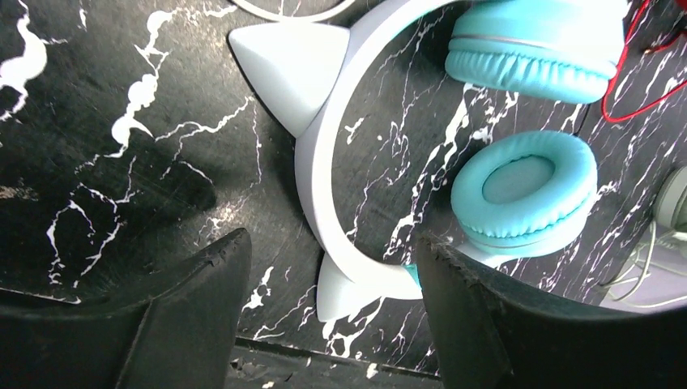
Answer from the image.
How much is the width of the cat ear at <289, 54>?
4.0 centimetres
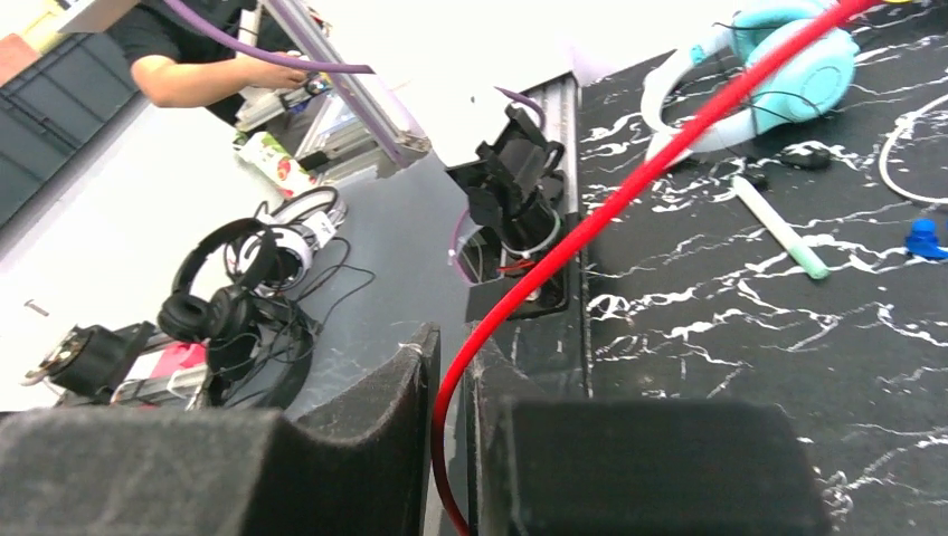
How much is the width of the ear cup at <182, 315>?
6.0 centimetres
